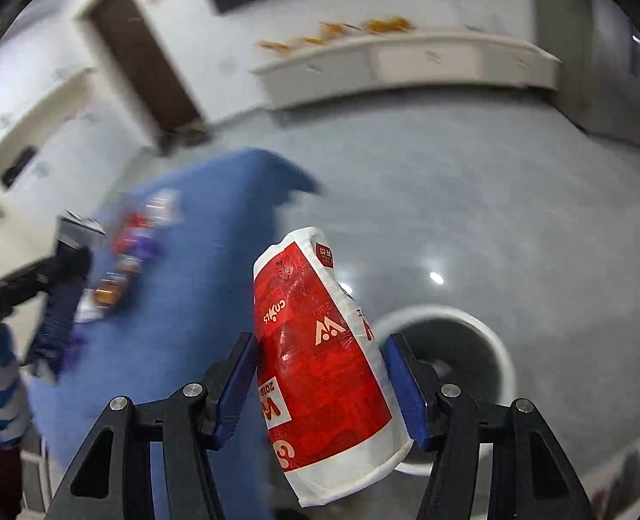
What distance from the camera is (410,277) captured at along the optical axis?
69.0cm

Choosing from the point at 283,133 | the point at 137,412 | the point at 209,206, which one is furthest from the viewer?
the point at 283,133

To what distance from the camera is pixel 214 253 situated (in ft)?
0.92

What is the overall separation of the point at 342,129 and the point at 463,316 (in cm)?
116.5

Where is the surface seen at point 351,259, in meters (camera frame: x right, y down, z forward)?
(0.092, -0.001, 0.778)

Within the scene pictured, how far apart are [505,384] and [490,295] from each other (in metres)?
0.38

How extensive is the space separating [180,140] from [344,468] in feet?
8.66

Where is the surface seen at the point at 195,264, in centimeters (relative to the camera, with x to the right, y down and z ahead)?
(-14.3, 0.4, 28.1)

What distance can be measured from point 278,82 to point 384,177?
863mm

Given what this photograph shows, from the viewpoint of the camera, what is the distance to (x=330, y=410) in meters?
0.08

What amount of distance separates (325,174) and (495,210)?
662 mm

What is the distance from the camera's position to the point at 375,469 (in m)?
0.07

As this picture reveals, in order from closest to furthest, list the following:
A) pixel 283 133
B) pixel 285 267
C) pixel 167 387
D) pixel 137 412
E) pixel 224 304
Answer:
pixel 137 412 → pixel 285 267 → pixel 167 387 → pixel 224 304 → pixel 283 133

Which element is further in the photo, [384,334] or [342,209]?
[342,209]

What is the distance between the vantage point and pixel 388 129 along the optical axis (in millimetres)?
1135

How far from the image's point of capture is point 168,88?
1.89 meters

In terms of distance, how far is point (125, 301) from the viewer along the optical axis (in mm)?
286

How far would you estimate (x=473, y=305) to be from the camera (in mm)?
591

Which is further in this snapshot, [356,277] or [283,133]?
[283,133]

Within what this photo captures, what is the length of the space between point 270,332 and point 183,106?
111.77 inches

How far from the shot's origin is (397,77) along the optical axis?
116.1 cm

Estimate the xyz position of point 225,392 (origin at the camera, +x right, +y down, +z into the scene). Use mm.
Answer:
(-28, 39, 69)

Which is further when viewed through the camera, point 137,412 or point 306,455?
point 306,455
